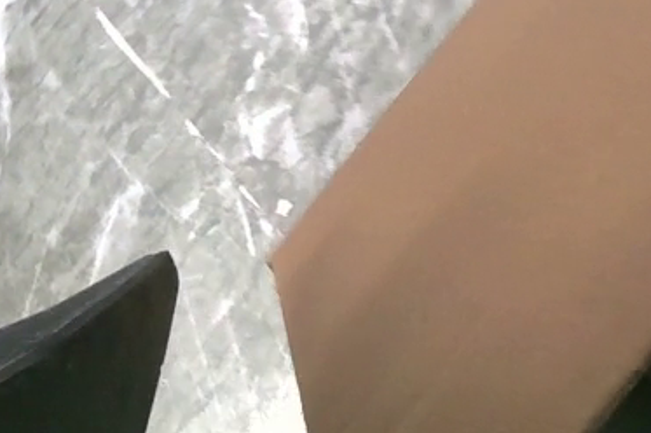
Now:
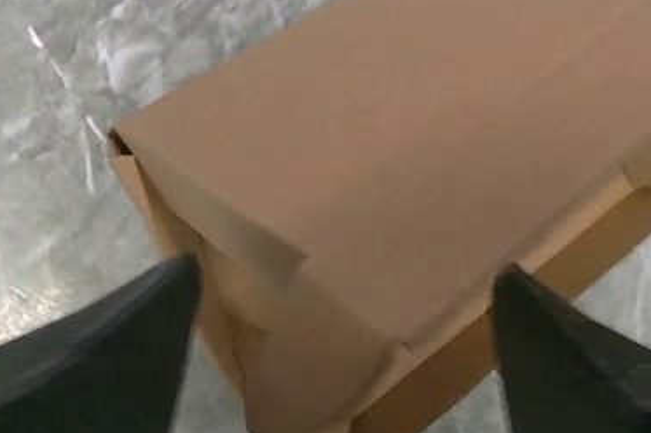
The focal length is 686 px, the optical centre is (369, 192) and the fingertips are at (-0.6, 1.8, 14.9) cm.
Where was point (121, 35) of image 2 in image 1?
[256, 105]
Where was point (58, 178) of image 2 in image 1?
[226, 247]
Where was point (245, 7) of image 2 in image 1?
[359, 42]
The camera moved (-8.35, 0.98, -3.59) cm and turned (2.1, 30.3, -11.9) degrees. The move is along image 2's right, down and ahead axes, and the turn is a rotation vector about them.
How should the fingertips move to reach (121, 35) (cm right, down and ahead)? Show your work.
Same point in image 1: (256, 105)
Lens distortion: small
Corrected for the turn = (256, 105) rotated by (-2.1, -30.3, 11.9) degrees = (-167, 39)
Parallax in x = -167 - 121 = -288 px
Pixels from centre = -167 - 369 = -536 px
Depth = (focal length * move right - pixels from centre * move ahead) / parallax = (686 * (-8.35) - (-536) * (-3.59)) / (-288) = (-5728.1 - 1924.24) / (-288) = -7652.34 / (-288) = 26.6 cm
Right of the camera = (x - centre x) * depth / focal length = (121 - 369) * 26.6 / 686 = -9.6 cm
Down from the camera = (y - centre y) * depth / focal length = (35 - 192) * 26.6 / 686 = -6.1 cm
From the fingertips = (right, down, depth) - fingertips = (-9.6, -6.1, 26.6) - (-0.6, 1.8, 14.9) = (-9.0, -7.9, 11.7) cm
Is that point where the fingertips would close? no
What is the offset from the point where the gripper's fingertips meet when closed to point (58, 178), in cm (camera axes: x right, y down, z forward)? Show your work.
Same point in image 1: (226, 247)
Lens distortion: small
Corrected for the turn = (226, 247) rotated by (-2.1, -30.3, 11.9) degrees = (-265, 207)
Parallax in x = -265 - 58 = -323 px
Pixels from centre = -265 - 369 = -634 px
Depth = (focal length * move right - pixels from centre * move ahead) / parallax = (686 * (-8.35) - (-634) * (-3.59)) / (-323) = (-5728.1 - 2276.06) / (-323) = -8004.16 / (-323) = 24.8 cm
Right of the camera = (x - centre x) * depth / focal length = (58 - 369) * 24.8 / 686 = -11.2 cm
Down from the camera = (y - centre y) * depth / focal length = (178 - 192) * 24.8 / 686 = -0.5 cm
From the fingertips = (right, down, depth) - fingertips = (-11.2, -0.5, 24.8) - (-0.6, 1.8, 14.9) = (-10.6, -2.3, 9.9) cm
Is that point where the fingertips would close? no
